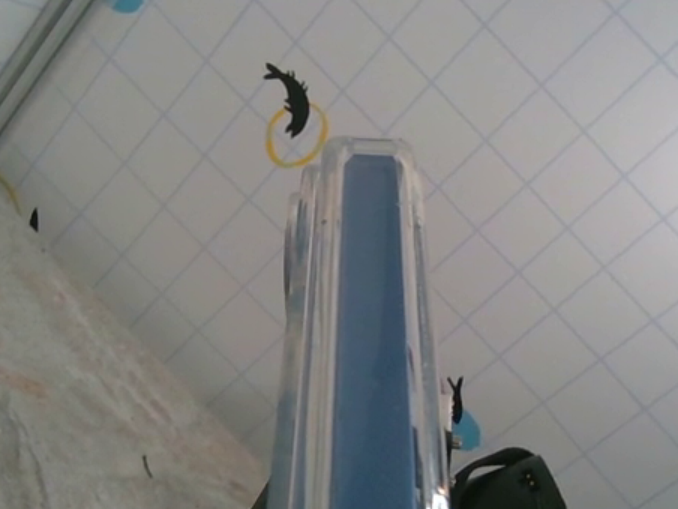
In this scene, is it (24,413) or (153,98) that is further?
(153,98)

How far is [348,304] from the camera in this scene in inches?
2.59

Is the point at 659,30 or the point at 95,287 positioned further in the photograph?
the point at 95,287

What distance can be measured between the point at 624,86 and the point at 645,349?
288mm

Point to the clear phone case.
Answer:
(302, 382)

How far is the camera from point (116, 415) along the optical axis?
571 mm

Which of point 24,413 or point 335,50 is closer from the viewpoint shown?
point 24,413

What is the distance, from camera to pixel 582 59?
624 mm

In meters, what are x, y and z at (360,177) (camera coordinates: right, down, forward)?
(0.003, -0.010, 0.079)

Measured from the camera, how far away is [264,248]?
71.9cm

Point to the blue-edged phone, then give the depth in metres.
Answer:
(374, 427), 0.056 metres

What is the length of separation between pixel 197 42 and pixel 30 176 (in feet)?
0.926

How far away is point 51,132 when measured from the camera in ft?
2.431

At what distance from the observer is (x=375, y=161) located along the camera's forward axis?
3.15 inches

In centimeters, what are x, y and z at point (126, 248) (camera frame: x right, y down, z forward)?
(-27.2, -0.7, 75.0)

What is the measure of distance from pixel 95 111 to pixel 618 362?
69.0 centimetres

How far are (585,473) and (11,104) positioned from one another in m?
0.830

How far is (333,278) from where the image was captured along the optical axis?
6.8 centimetres

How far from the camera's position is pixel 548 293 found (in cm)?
67.0
